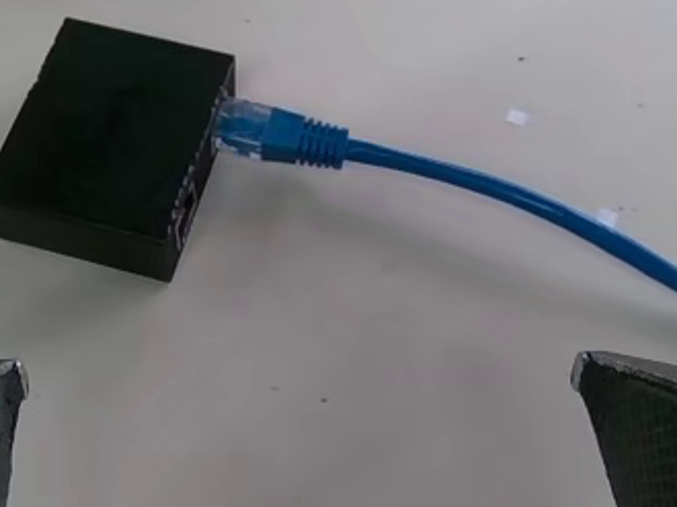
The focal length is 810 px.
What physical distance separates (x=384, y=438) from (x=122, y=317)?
0.177ft

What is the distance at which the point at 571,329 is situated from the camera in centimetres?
16.1

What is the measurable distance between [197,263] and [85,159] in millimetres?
30

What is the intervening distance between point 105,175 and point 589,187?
0.101 meters

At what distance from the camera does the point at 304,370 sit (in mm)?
150

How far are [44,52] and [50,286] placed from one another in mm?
60

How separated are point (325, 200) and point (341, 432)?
5.1 centimetres

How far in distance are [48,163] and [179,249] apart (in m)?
0.030

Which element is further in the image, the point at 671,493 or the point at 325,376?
the point at 325,376

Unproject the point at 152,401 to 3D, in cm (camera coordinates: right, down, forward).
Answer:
(-3.4, 2.7, 14.3)

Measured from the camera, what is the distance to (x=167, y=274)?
15.5 cm

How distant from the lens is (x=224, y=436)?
0.141 metres

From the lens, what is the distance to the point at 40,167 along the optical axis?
15.1 centimetres

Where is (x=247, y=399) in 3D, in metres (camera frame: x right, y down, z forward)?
(-0.017, 0.027, 0.146)

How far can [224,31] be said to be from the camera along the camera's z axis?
0.190m

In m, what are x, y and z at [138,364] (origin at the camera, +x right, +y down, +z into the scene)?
(-0.037, 0.020, 0.146)

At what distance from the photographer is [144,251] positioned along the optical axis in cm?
15.0

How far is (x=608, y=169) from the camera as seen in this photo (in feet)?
0.604

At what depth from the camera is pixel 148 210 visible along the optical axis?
0.148 meters
